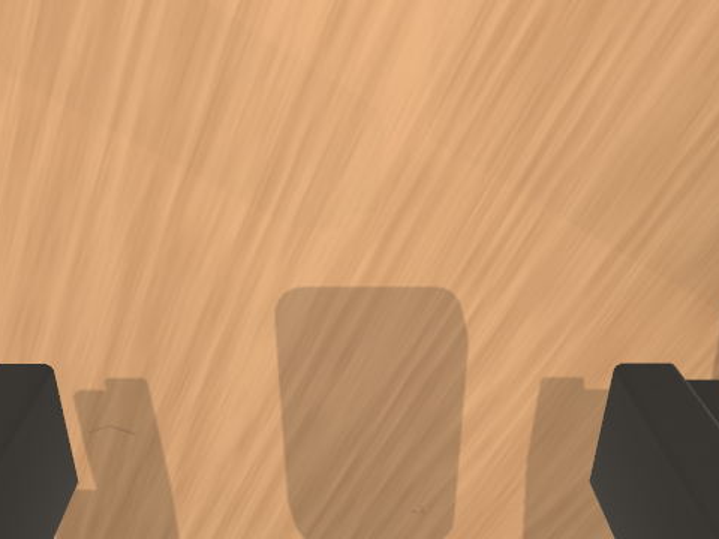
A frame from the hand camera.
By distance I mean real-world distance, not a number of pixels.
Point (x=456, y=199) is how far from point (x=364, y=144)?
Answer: 1.6 cm
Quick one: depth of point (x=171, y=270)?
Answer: 11.3 cm
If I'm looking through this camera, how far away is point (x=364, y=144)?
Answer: 10.3 cm
